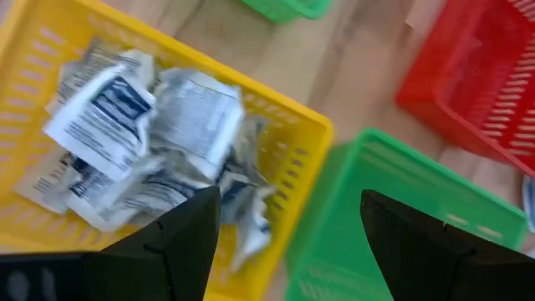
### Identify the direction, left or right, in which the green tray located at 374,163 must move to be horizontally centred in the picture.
Left

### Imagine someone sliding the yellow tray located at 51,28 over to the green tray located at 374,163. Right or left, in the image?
Right

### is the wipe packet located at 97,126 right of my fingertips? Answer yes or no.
No

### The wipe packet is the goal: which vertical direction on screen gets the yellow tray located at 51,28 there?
Down

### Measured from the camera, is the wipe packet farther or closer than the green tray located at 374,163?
Closer

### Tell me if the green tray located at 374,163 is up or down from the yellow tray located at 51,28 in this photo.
Down

